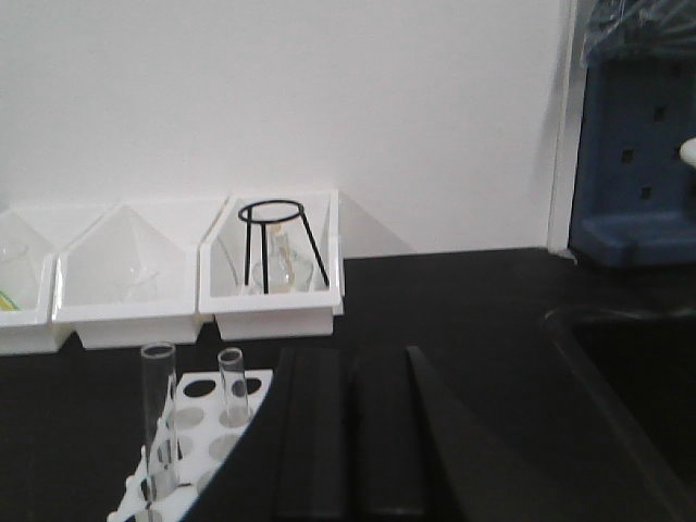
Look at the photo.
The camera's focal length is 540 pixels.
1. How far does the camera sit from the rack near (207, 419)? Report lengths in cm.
36.8
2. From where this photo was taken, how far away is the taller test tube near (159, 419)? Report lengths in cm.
30.0
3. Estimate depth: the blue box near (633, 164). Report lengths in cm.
74.3
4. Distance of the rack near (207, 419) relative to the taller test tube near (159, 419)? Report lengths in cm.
7.2
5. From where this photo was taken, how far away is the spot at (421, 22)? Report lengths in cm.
68.9
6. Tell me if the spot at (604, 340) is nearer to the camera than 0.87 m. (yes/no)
yes
